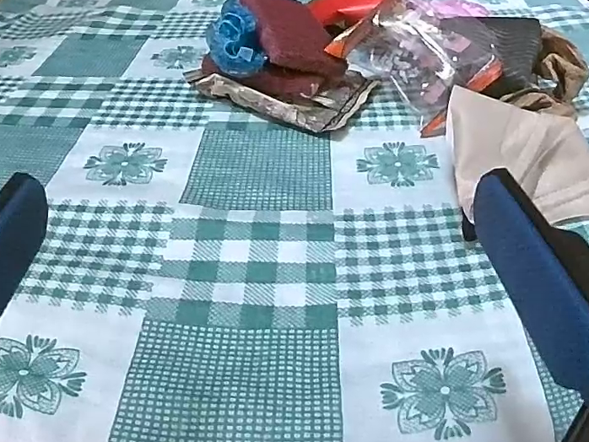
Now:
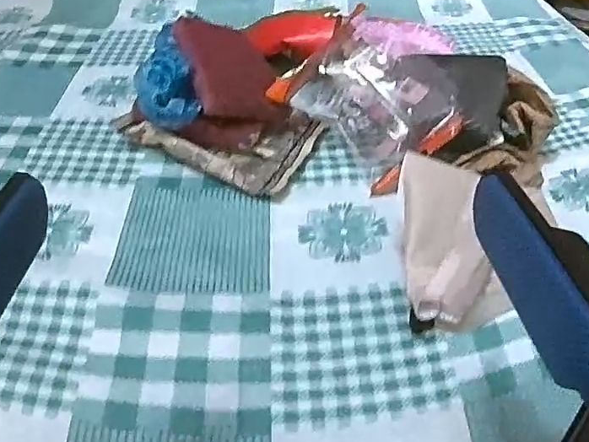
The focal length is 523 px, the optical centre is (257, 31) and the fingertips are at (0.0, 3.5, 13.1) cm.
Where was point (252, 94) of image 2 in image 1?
[312, 51]
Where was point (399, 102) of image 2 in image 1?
[446, 50]
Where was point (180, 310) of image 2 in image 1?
[250, 223]
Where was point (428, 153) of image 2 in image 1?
[473, 90]
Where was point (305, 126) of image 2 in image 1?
[359, 84]
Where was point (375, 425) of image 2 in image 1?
[435, 320]
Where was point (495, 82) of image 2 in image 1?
[531, 39]
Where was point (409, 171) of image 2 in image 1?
[457, 105]
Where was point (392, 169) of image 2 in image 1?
[440, 114]
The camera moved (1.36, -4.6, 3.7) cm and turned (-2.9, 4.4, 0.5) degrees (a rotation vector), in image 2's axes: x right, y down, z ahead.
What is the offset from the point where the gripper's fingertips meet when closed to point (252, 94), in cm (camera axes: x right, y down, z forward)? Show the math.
Same point in image 1: (312, 51)
Lens distortion: small
Corrected for the turn = (312, 51) rotated by (2.9, -4.4, -0.5) degrees = (272, 24)
Disparity in y = 24 - 94 = -70 px
Pixels from centre = 24 - 31 = -7 px
Depth = (focal length * move down - pixels from centre * move ahead) / disparity = (523 * (-4.6) - (-7) * 3.7) / (-70) = (-2405.8 - (-25.9)) / (-70) = -2379.9 / (-70) = 34.0 cm
Right of the camera = (x - centre x) * depth / focal length = (252 - 257) * 34.0 / 523 = -0.3 cm
Down from the camera = (y - centre y) * depth / focal length = (94 - 31) * 34.0 / 523 = 4.1 cm
From the fingertips = (right, down, depth) - fingertips = (-0.3, 4.1, 34.0) - (0.0, 3.5, 13.1) = (-0.3, 0.6, 20.9) cm
Would closing now pinch that exact spot? no
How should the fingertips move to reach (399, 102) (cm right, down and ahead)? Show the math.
Same point in image 1: (446, 50)
Lens distortion: small
Corrected for the turn = (446, 50) rotated by (2.9, -4.4, -0.5) degrees = (402, 22)
Disparity in y = 22 - 102 = -80 px
Pixels from centre = 22 - 31 = -9 px
Depth = (focal length * move down - pixels from centre * move ahead) / disparity = (523 * (-4.6) - (-9) * 3.7) / (-80) = (-2405.8 - (-33.3)) / (-80) = -2372.5 / (-80) = 29.7 cm
Right of the camera ≈ 8.4 cm
Down from the camera ≈ 4.2 cm
From the fingertips = (right, down, depth) - fingertips = (8.4, 4.2, 29.7) - (0.0, 3.5, 13.1) = (8.4, 0.7, 16.6) cm
Would closing now pinch that exact spot? no
